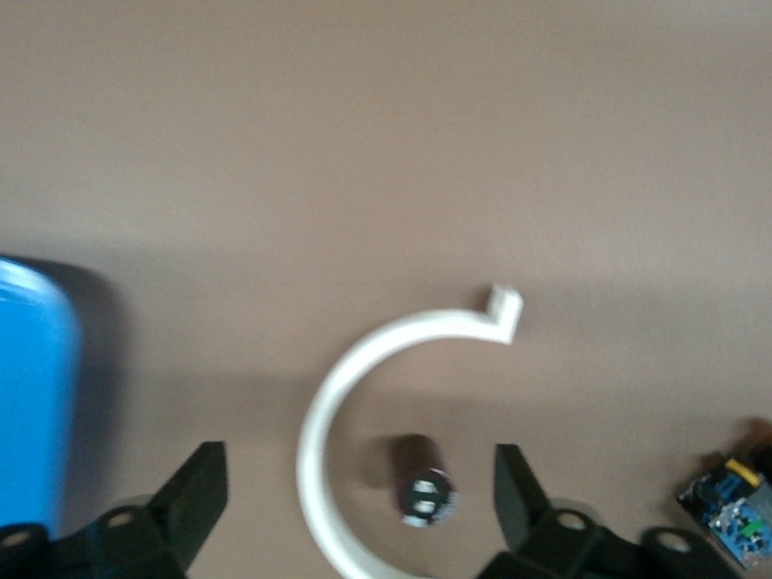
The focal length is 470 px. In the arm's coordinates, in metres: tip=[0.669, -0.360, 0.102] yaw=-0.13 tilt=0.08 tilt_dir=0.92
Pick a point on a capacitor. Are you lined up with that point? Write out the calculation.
Capacitor: pixel (422, 481)
Going straight down, the gripper lands at: (364, 407)
Error right in the picture ≈ 0.026 m
Error up in the picture ≈ -0.024 m
Picture right, in the arm's axes = (cos(yaw), sin(yaw)) = (cos(-0.13), sin(-0.13)) = (0.992, -0.130)
Picture up, in the arm's axes = (-sin(yaw), cos(yaw)) = (0.130, 0.992)
Move = error right · picture right + error up · picture up = 0.026 · (0.992, -0.130) + (-0.024) · (0.130, 0.992) = (0.023, -0.027) m
Goal = tip + move = (0.669, -0.360) + (0.023, -0.027) = (0.692, -0.387) m
Distance to move = √(0.023² + (-0.027)²) = 0.035 m
Lined up (within 0.02 m)? 0.035 ≥ 0.02, so no
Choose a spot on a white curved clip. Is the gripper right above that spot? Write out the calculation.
White curved clip: pixel (316, 425)
Going straight down, the gripper lands at: (364, 407)
Error right in the picture ≈ -0.024 m
Error up in the picture ≈ -0.004 m
Picture right, in the arm's axes = (cos(yaw), sin(yaw)) = (cos(-0.13), sin(-0.13)) = (0.992, -0.130)
Picture up, in the arm's axes = (-sin(yaw), cos(yaw)) = (0.130, 0.992)
Move = error right · picture right + error up · picture up = -0.024 · (0.992, -0.130) + (-0.004) · (0.130, 0.992) = (-0.024, -0.001) m
Goal = tip + move = (0.669, -0.360) + (-0.024, -0.001) = (0.645, -0.361) m
Distance to move = √((-0.024)² + (-0.001)²) = 0.024 m
Lined up (within 0.02 m)? 0.024 ≥ 0.02, so no
